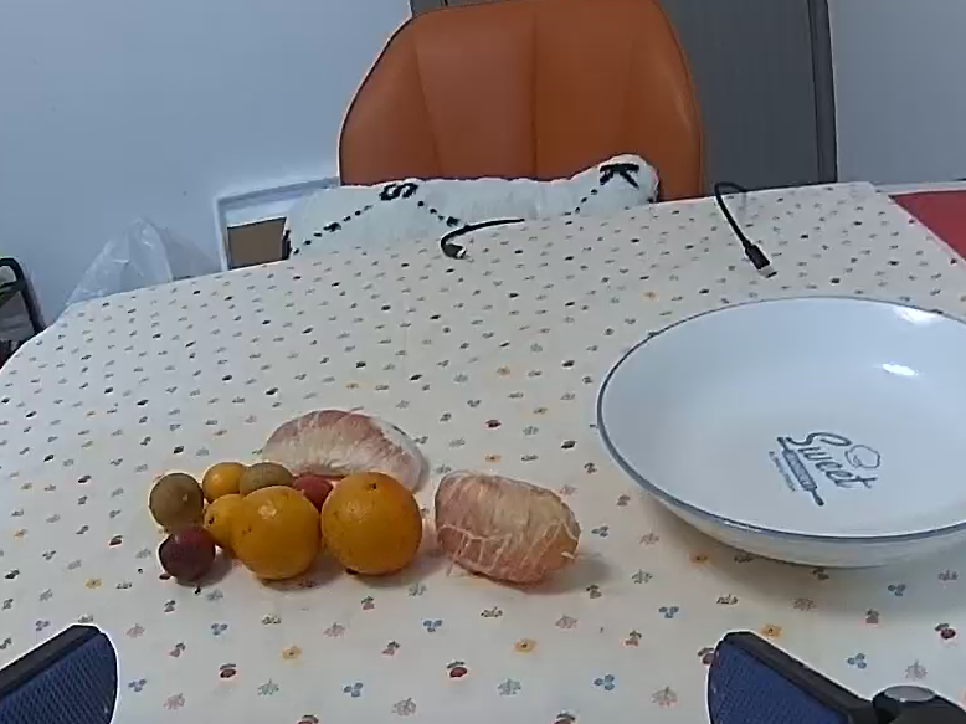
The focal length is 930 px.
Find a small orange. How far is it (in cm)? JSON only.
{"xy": [370, 523], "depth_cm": 35.9}
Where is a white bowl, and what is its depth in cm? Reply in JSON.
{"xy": [847, 432], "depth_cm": 38.7}
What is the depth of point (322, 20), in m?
1.773
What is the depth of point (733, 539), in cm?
31.5
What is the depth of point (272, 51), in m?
1.805
